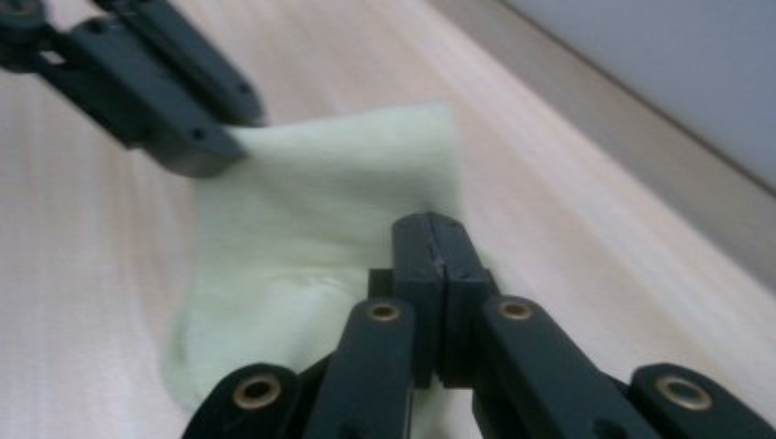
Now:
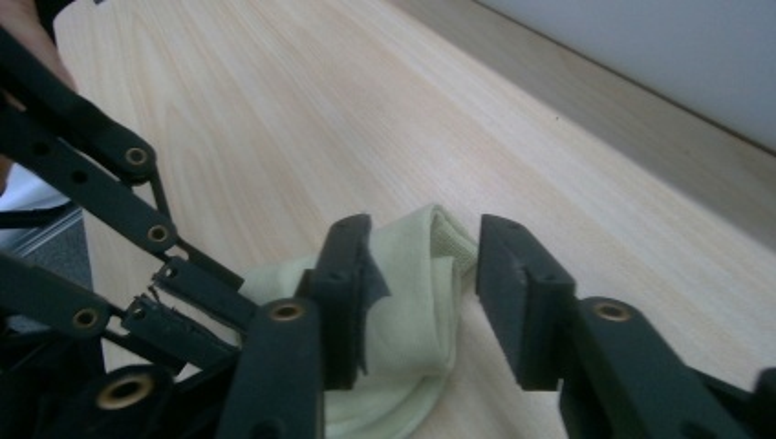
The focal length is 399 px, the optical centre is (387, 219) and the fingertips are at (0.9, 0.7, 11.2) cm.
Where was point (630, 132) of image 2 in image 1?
[687, 191]
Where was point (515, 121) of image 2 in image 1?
[556, 154]
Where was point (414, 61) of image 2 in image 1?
[441, 63]
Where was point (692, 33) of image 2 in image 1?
out of view
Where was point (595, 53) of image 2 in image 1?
[652, 95]
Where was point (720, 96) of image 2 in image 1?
out of view
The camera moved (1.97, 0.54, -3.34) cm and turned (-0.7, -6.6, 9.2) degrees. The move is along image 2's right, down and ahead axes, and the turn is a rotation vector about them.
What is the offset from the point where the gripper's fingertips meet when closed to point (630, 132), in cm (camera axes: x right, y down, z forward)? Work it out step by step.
In image 1: (687, 191)
Lens distortion: small
Without the rotation = (687, 191) rotated by (0.7, 6.6, -9.2) degrees = (757, 127)
Parallax in x = 757 − 630 = 127 px
Pixels from centre = 757 − 387 = 370 px
Depth = (focal length × move right − pixels from centre × move ahead) ÷ parallax = (399 × 1.97 − 370 × (-3.34)) ÷ 127 = (786.03 − (-1235.8)) ÷ 127 = 2021.83 ÷ 127 = 15.9 cm
Right of the camera = (x − centre x) × depth ÷ focal length = (630 − 387) × 15.9 ÷ 399 = 9.7 cm
Down from the camera = (y − centre y) × depth ÷ focal length = (132 − 219) × 15.9 ÷ 399 = -3.5 cm
From the fingertips = (right, down, depth) − fingertips = (9.7, -3.5, 15.9) − (0.9, 0.7, 11.2) = (8.8, -4.2, 4.7) cm
Between the fingers? no
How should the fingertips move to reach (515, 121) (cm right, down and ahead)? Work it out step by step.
In image 1: (556, 154)
Lens distortion: small
Without the rotation = (556, 154) rotated by (0.7, 6.6, -9.2) degrees = (599, 114)
Parallax in x = 599 − 515 = 84 px
Pixels from centre = 599 − 387 = 212 px
Depth = (focal length × move right − pixels from centre × move ahead) ÷ parallax = (399 × 1.97 − 212 × (-3.34)) ÷ 84 = (786.03 − (-708.08)) ÷ 84 = 1494.11 ÷ 84 = 17.8 cm
Right of the camera = (x − centre x) × depth ÷ focal length = (515 − 387) × 17.8 ÷ 399 = 5.7 cm
Down from the camera = (y − centre y) × depth ÷ focal length = (121 − 219) × 17.8 ÷ 399 = -4.4 cm
From the fingertips = (right, down, depth) − fingertips = (5.7, -4.4, 17.8) − (0.9, 0.7, 11.2) = (4.8, -5.1, 6.6) cm
Between the fingers? no
